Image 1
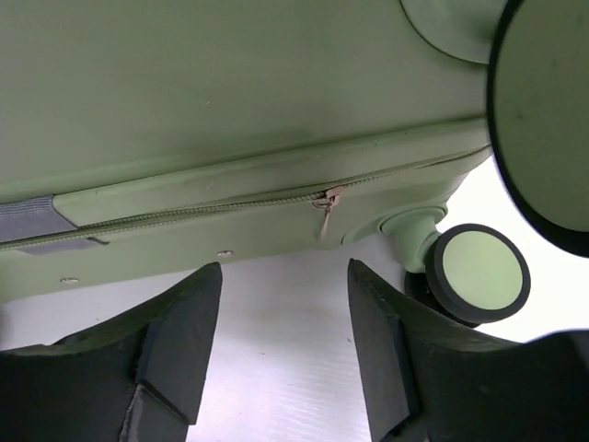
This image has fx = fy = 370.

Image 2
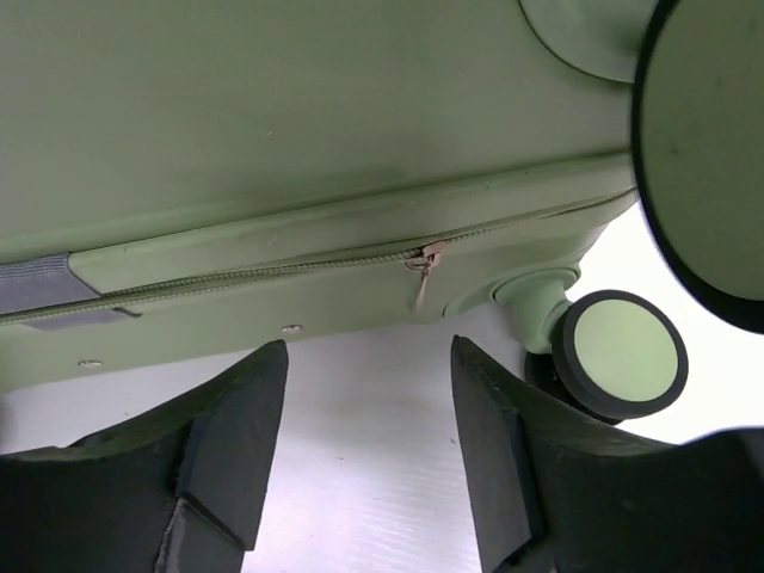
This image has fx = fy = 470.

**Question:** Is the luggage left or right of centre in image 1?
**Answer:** left

